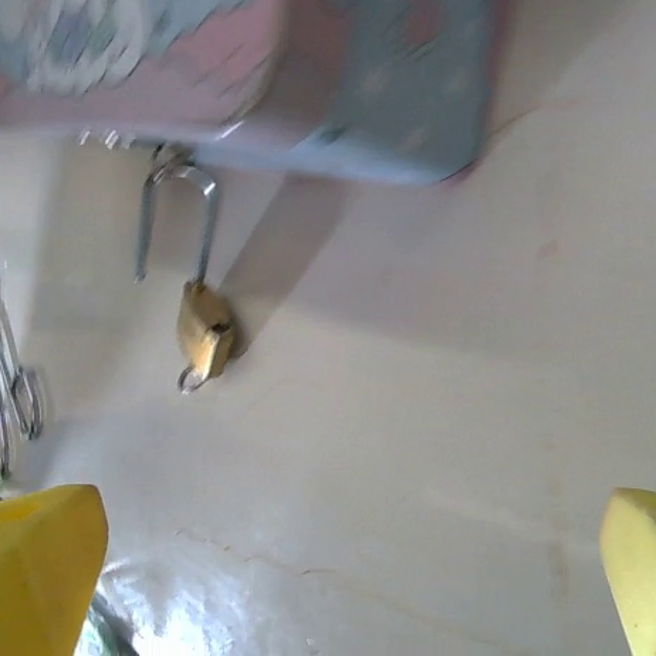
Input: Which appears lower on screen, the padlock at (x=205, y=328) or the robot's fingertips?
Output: the robot's fingertips
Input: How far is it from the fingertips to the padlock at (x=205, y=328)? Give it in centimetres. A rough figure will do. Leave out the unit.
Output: 12
